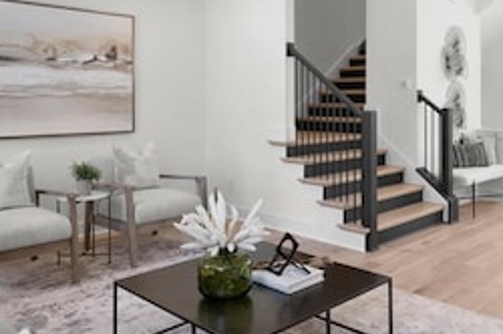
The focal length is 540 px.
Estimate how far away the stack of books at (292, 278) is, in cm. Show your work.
Opposite edges: (252, 281), (324, 273)
Actual size ≈ 35.5 cm
Size in pixels = √((324 − 252)² + (281 − 273)²) = 72 px
Depth = focal length × actual size / size in pixels = 540 × 35.5 / 72 = 266.2 cm
